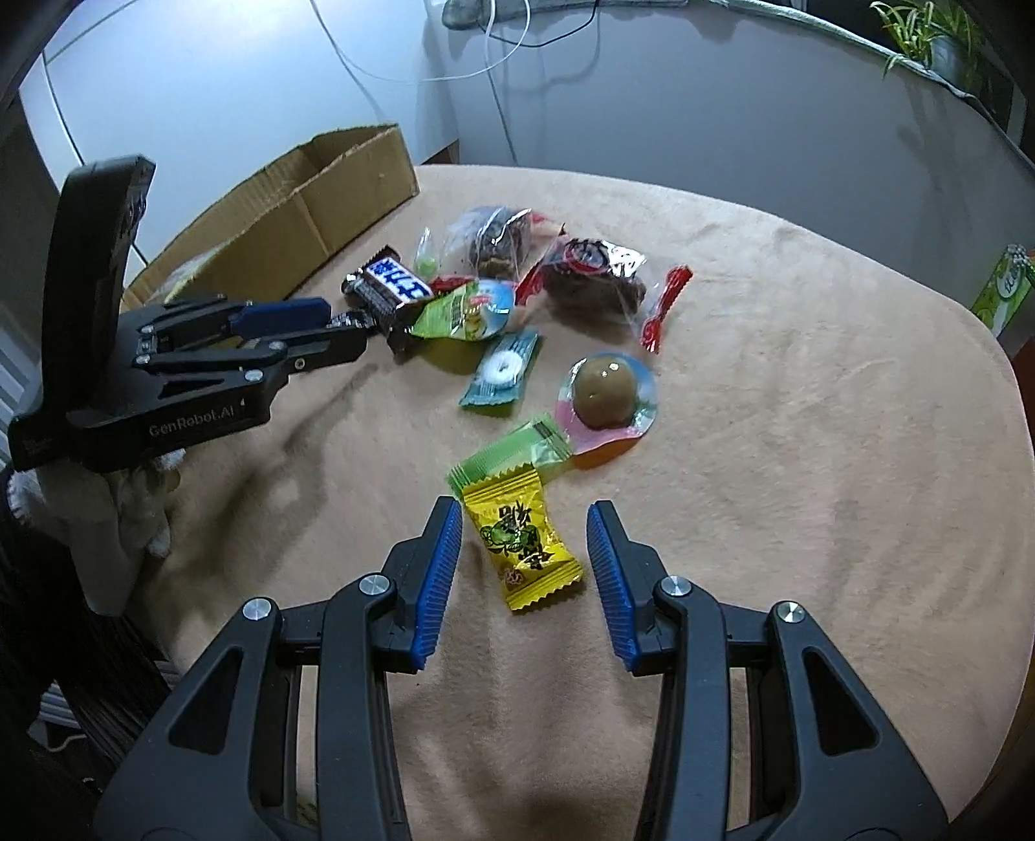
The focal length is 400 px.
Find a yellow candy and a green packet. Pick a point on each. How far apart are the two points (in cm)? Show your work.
Yellow candy: at (524, 546), depth ≈ 12.4 cm
Green packet: at (510, 456), depth ≈ 14.8 cm
Difference across the image ≈ 2.7 cm
Depth difference = 14.8 − 12.4 = 2.4 cm
Straight-line distance = √(difference across the image² + depth difference²) = √(2.7² + 2.4²) = 3.6 cm
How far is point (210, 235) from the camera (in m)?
0.268
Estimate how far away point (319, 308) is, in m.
0.193
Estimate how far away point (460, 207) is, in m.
0.261
